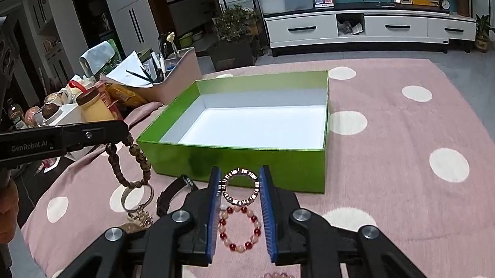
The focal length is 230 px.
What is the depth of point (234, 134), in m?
0.404
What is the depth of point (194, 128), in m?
0.454
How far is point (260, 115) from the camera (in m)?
0.436
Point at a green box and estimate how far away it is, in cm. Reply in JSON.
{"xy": [250, 122], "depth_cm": 42.5}
